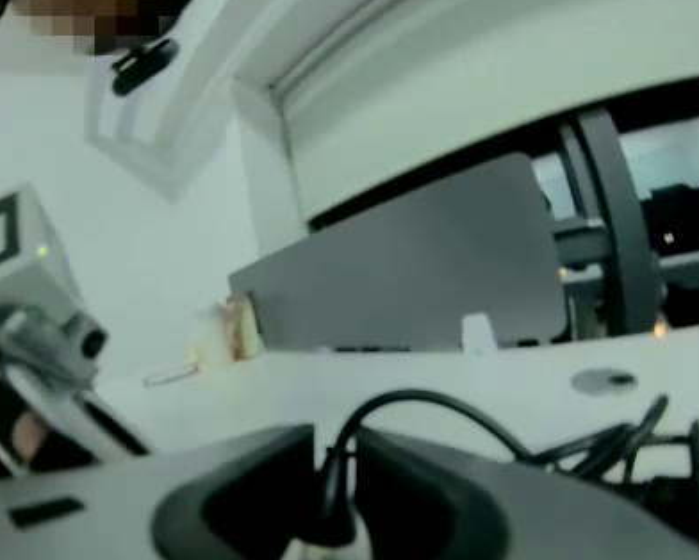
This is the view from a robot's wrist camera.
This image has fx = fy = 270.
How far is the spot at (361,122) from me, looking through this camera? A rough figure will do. 79 cm
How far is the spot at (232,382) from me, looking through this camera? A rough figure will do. 46 cm
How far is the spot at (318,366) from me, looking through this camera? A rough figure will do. 48 cm
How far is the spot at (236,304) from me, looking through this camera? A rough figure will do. 72 cm
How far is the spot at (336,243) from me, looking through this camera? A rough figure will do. 50 cm
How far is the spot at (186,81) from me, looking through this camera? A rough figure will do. 99 cm
